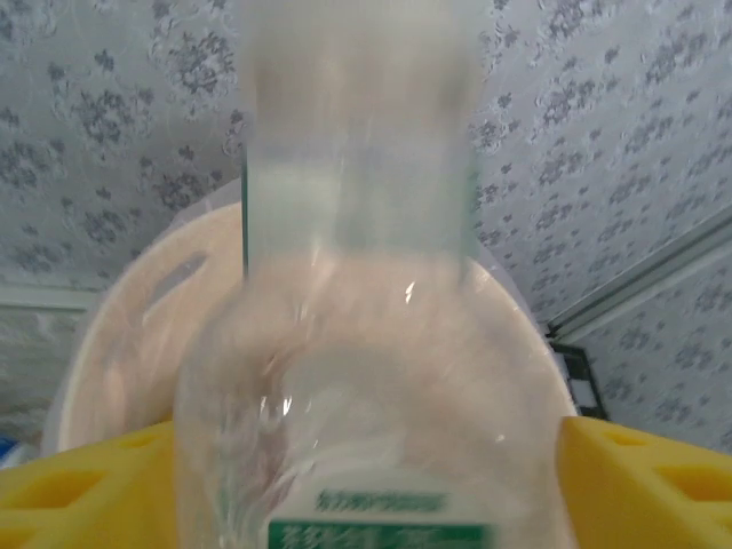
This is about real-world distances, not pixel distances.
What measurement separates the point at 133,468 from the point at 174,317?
0.211 meters

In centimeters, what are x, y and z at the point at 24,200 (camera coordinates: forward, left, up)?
(37.2, 29.1, 6.2)

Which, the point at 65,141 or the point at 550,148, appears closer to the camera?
the point at 65,141

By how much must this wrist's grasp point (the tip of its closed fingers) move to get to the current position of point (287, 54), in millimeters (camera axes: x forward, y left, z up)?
(211, 58, 186)

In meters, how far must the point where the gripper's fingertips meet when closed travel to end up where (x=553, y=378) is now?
0.213

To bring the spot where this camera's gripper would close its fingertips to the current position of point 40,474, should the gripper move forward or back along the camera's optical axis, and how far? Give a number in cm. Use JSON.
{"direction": "back", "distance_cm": 2.4}

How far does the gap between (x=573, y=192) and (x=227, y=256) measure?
0.397 meters

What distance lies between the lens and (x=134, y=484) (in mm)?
69

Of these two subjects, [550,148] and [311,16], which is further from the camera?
[550,148]

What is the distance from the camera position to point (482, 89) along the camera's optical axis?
1.186 feet

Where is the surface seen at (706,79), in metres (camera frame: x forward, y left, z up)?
(0.392, -0.296, 0.173)

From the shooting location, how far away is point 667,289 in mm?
670

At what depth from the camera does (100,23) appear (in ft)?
0.886

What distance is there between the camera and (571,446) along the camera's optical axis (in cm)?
8.6

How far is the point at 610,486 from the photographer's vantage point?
0.239ft

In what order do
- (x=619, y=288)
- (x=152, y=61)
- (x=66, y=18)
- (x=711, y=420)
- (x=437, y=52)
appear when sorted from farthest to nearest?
1. (x=619, y=288)
2. (x=711, y=420)
3. (x=437, y=52)
4. (x=152, y=61)
5. (x=66, y=18)

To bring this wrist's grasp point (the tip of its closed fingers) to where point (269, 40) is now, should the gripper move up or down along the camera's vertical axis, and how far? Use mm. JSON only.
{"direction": "up", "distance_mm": 191}

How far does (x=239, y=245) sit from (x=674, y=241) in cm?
62.9

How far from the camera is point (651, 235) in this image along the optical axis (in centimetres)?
61.2

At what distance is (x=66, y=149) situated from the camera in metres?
0.338

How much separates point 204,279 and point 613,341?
69.7cm

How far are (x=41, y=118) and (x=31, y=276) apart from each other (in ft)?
0.686

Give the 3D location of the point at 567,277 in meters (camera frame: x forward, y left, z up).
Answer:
(0.678, -0.297, -0.003)

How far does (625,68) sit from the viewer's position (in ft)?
1.202

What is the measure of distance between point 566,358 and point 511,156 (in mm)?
397

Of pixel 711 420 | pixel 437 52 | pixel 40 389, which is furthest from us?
pixel 711 420

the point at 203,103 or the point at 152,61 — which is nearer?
the point at 152,61
